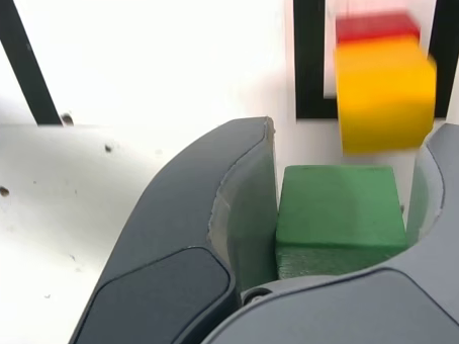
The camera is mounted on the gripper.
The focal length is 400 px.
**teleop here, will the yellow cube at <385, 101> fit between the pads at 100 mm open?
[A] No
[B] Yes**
B

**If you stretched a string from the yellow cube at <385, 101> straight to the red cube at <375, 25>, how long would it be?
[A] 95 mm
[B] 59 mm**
B

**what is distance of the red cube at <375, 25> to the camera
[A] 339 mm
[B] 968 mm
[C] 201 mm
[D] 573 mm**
C

